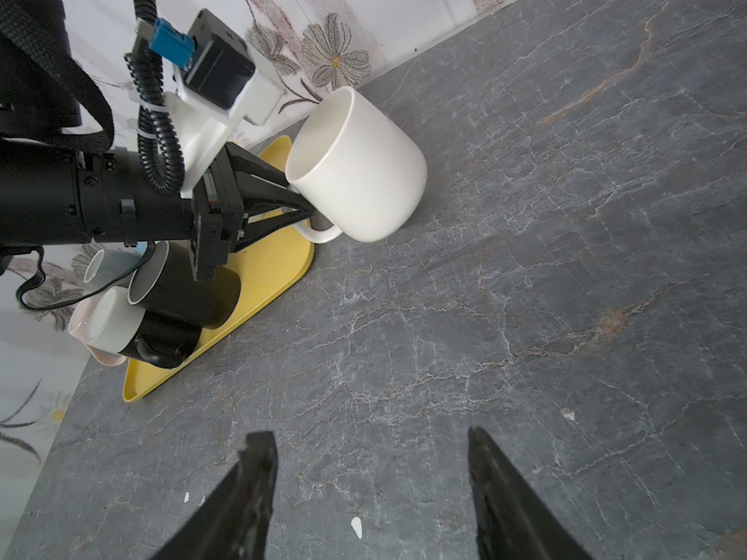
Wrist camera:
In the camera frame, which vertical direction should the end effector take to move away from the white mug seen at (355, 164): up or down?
Down.
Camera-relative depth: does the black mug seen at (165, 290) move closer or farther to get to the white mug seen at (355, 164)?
Closer.
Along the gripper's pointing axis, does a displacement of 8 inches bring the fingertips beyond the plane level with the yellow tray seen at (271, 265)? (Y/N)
N.
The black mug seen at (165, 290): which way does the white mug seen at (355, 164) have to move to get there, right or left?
Left.
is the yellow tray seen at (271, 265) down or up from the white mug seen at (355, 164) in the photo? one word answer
Down.
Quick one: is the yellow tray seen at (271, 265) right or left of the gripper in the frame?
Left.
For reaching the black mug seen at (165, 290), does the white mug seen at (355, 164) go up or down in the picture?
Down.
